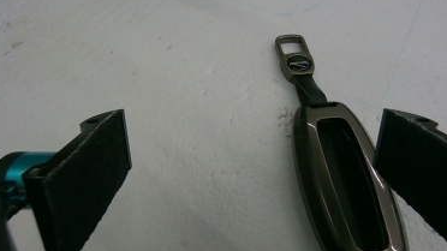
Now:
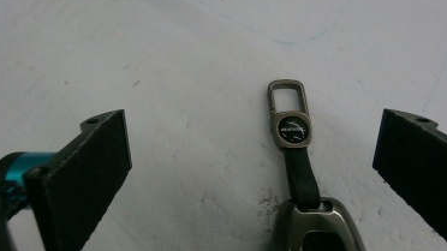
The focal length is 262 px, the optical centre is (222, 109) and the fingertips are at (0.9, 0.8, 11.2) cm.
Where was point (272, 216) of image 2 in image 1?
[289, 126]
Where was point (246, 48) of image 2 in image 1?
[255, 20]
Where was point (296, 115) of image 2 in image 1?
[300, 55]
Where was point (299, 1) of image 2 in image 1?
out of view
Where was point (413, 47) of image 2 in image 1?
[387, 10]
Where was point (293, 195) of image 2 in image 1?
[305, 103]
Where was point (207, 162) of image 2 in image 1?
[232, 94]
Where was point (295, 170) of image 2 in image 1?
[305, 86]
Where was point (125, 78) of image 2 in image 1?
[160, 45]
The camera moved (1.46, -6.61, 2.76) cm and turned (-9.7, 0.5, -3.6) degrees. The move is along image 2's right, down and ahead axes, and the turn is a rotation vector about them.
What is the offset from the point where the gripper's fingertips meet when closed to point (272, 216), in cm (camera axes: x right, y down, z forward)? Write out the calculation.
Same point in image 1: (289, 126)
Lens distortion: small
Without the rotation = (289, 126) rotated by (9.7, -0.5, 3.6) degrees = (287, 86)
Disparity in y = 86 - 216 = -130 px
Pixels from centre = 86 - 109 = -23 px
Depth = (focal length * move down - pixels from centre * move ahead) / disparity = (262 * (-6.61) - (-23) * 2.76) / (-130) = (-1731.82 - (-63.48)) / (-130) = -1668.34 / (-130) = 12.8 cm
Right of the camera = (x - centre x) * depth / focal length = (272 - 222) * 12.8 / 262 = 2.4 cm
Down from the camera = (y - centre y) * depth / focal length = (216 - 109) * 12.8 / 262 = 5.2 cm
Offset = (right, down, depth) - fingertips = (2.4, 5.2, 12.8) - (0.9, 0.8, 11.2) = (1.5, 4.4, 1.6) cm
Would the fingertips close on that exact spot? no
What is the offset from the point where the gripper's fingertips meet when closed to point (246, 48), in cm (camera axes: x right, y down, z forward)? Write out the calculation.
Same point in image 1: (255, 20)
Lens distortion: small
Without the rotation = (255, 20) rotated by (9.7, -0.5, 3.6) degrees = (262, -30)
Disparity in y = -30 - 48 = -78 px
Pixels from centre = -30 - 109 = -139 px
Depth = (focal length * move down - pixels from centre * move ahead) / disparity = (262 * (-6.61) - (-139) * 2.76) / (-78) = (-1731.82 - (-383.64)) / (-78) = -1348.18 / (-78) = 17.3 cm
Right of the camera = (x - centre x) * depth / focal length = (246 - 222) * 17.3 / 262 = 1.6 cm
Down from the camera = (y - centre y) * depth / focal length = (48 - 109) * 17.3 / 262 = -4.0 cm
Offset = (right, down, depth) - fingertips = (1.6, -4.0, 17.3) - (0.9, 0.8, 11.2) = (0.7, -4.8, 6.1) cm
Would the fingertips close on that exact spot? no
